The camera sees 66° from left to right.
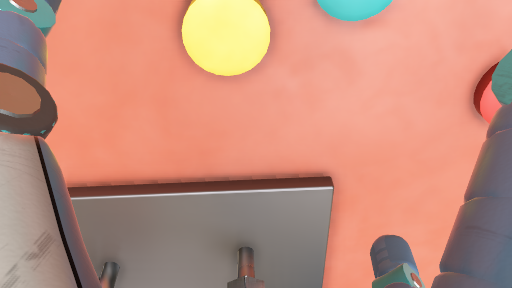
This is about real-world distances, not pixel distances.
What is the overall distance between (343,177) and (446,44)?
102 mm

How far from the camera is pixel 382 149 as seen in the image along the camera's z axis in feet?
0.819

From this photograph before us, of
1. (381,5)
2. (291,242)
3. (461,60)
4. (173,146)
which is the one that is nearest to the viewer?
(381,5)

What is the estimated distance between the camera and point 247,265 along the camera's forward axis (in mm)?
269

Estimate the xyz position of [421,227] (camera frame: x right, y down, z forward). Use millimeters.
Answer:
(124, 63, 294)

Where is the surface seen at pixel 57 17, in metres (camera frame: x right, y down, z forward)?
(-0.099, -0.063, 0.195)

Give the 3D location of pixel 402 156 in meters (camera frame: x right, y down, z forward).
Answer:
(0.095, 0.008, 0.254)

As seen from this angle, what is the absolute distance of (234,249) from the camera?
0.929 ft

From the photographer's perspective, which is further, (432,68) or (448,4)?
(432,68)

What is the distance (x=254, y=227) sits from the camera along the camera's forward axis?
0.271 m

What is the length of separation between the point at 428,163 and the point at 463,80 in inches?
2.38

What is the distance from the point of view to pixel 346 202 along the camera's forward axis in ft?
0.906

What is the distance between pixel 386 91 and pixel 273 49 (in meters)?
0.071

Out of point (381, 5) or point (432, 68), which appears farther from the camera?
point (432, 68)

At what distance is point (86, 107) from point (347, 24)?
0.152 metres

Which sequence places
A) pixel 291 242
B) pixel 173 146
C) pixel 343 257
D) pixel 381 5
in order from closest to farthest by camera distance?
pixel 381 5, pixel 173 146, pixel 291 242, pixel 343 257

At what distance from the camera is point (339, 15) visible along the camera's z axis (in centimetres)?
19.0

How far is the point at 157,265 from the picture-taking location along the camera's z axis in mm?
291

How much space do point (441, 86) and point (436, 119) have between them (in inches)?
0.89

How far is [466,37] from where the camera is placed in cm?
20.8

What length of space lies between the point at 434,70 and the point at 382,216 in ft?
0.380

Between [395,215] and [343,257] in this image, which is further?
[343,257]

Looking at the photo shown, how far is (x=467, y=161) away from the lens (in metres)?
0.258
